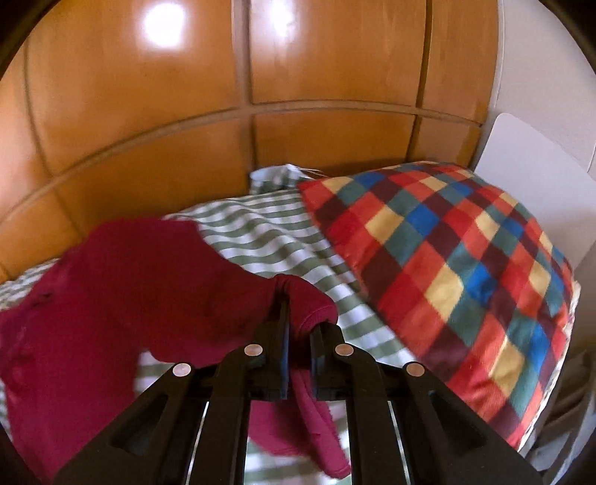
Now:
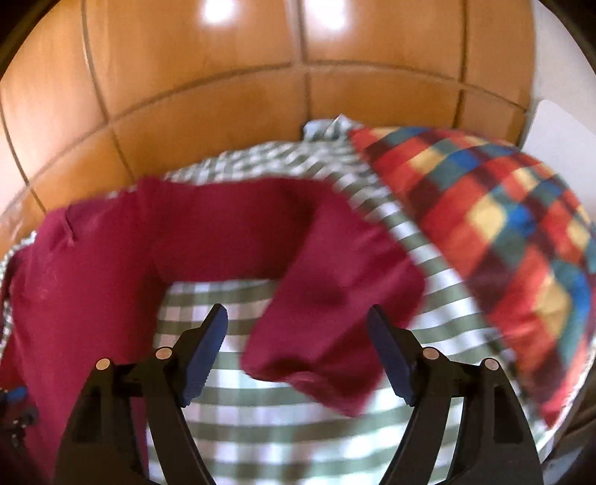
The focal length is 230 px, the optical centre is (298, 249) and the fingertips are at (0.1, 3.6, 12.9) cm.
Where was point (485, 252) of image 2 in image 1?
[443, 330]
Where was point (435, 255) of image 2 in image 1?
[389, 338]
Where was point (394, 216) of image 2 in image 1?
[349, 298]
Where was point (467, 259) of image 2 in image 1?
[423, 339]
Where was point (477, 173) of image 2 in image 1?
[437, 234]
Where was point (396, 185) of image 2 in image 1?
[352, 259]
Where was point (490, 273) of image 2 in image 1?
[445, 350]
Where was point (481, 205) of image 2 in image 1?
[440, 276]
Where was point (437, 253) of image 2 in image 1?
[392, 336]
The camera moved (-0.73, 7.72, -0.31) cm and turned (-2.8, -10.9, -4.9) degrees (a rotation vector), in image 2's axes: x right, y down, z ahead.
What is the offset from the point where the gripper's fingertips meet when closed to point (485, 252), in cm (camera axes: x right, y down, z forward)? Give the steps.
Match in image 1: (443, 330)
Lens distortion: too large to triangulate
Depth by eye ≈ 15.2 cm
Right of the camera ≈ 16.4 cm
Down from the camera ≈ 0.3 cm
From the fingertips = (right, down, depth) − fingertips = (16.4, 0.3, 15.2) − (0.1, 3.6, 12.9) = (16.3, -3.3, 2.3) cm
Would the fingertips close on that exact spot? no
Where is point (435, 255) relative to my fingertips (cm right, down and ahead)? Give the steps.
Match in image 1: (389, 338)
Lens distortion: too large to triangulate
Depth by eye ≈ 18.0 cm
Right of the camera ≈ 12.2 cm
Down from the camera ≈ 0.6 cm
From the fingertips = (right, down, depth) − fingertips = (12.2, 0.6, 18.0) − (0.1, 3.6, 12.9) = (12.1, -3.0, 5.1) cm
Would the fingertips close on that exact spot? no
